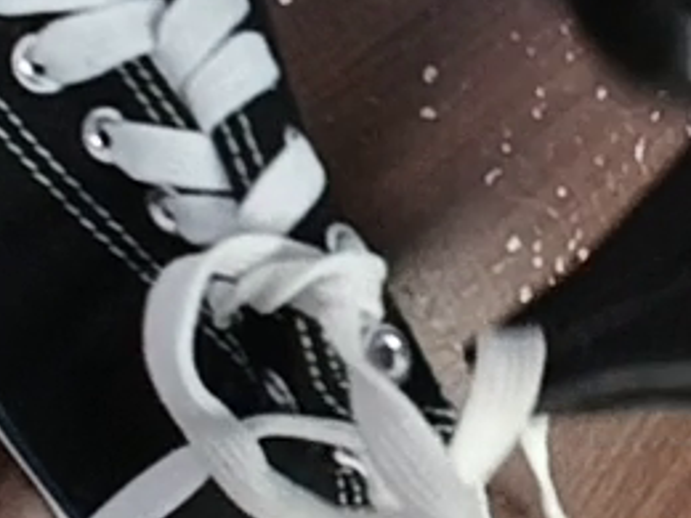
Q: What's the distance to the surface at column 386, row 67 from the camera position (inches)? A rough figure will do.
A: About 8 inches.
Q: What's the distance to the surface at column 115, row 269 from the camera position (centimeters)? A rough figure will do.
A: About 15 centimeters.
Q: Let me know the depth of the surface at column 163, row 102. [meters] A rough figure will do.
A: About 0.13 meters.
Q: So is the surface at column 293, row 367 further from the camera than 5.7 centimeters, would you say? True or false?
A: True.
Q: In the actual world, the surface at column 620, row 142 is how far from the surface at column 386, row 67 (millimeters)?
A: About 79 millimeters.
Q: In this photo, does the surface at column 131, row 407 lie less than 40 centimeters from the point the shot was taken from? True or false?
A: True.
